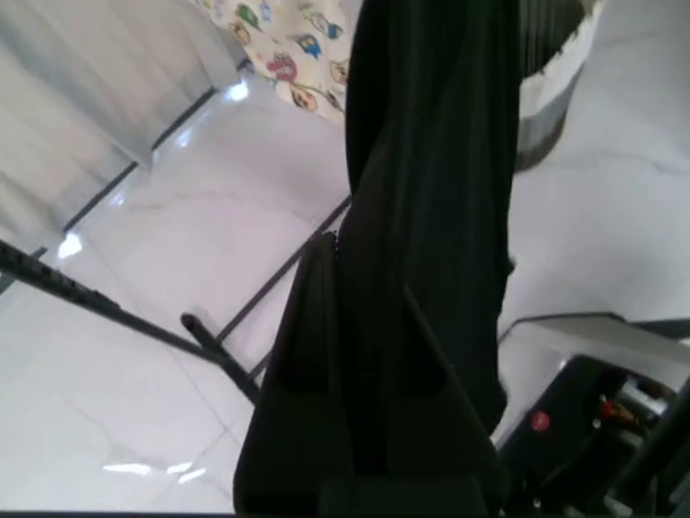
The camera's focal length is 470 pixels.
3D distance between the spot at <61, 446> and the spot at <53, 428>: 62mm
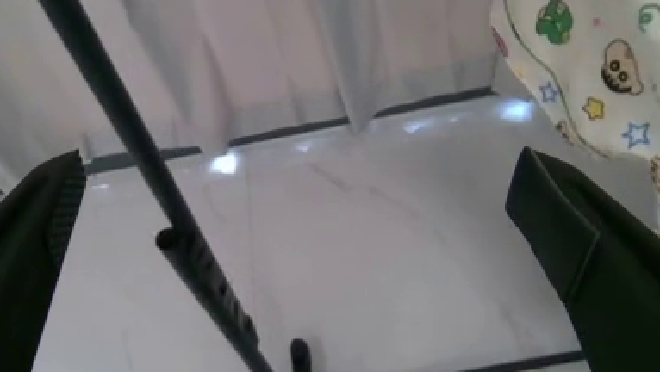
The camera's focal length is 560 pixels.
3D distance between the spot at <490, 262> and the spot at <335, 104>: 557mm
